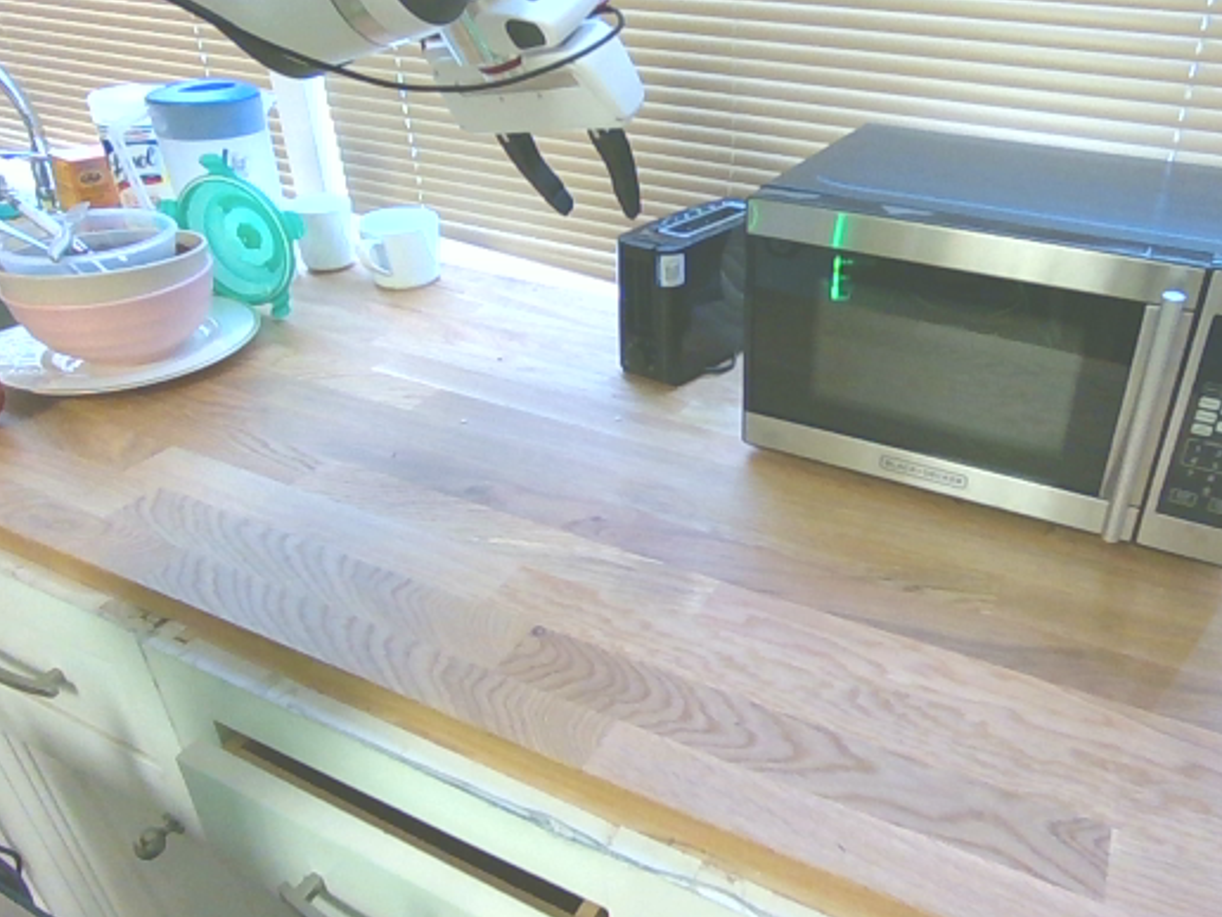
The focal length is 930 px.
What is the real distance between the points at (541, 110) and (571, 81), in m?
0.05
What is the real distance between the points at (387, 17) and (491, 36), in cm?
10.8
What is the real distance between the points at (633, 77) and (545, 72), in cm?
7.1
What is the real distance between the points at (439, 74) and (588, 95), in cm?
15.5
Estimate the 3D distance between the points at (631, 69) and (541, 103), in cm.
8.7
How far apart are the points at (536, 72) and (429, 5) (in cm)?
14.6
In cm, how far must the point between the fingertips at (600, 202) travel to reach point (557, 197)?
4.2
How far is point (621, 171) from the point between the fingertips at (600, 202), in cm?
7.1
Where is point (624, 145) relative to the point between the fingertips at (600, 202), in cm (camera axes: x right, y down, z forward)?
3.0, -3.2, -7.0
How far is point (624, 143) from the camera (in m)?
0.79
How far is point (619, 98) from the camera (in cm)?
71.5
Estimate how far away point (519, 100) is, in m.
0.77
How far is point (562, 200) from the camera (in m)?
0.87
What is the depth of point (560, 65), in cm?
72.0
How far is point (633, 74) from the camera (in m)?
0.72
